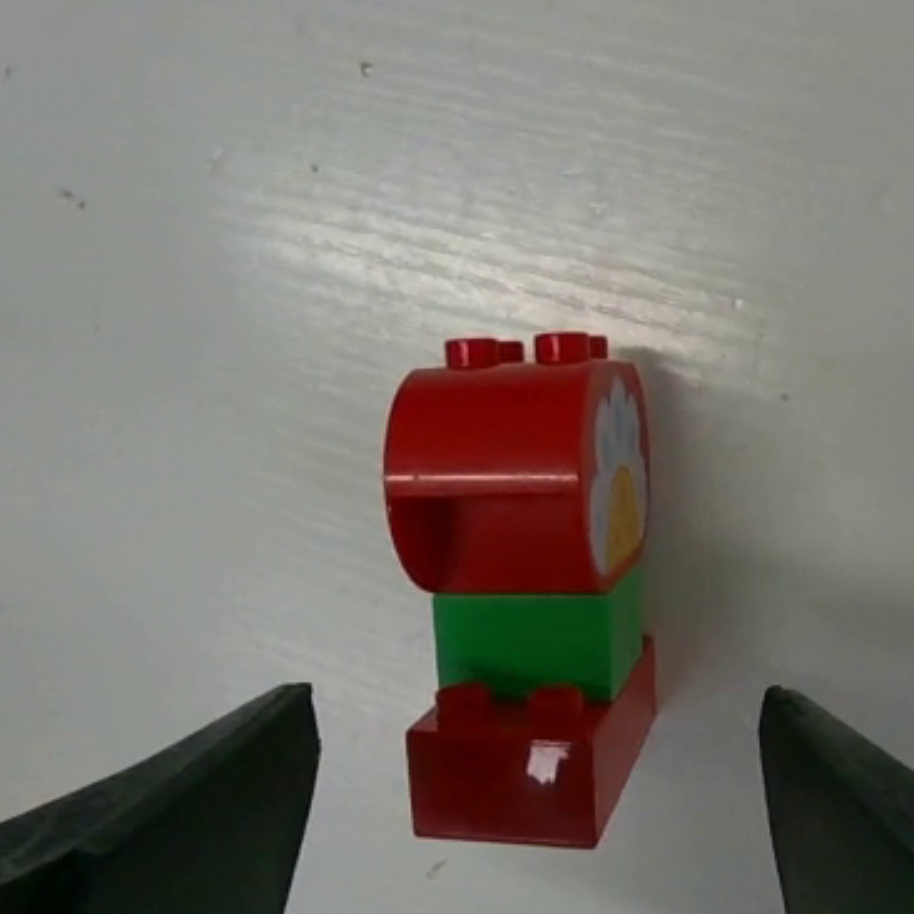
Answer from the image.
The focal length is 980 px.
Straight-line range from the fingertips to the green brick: 0.7 inches.
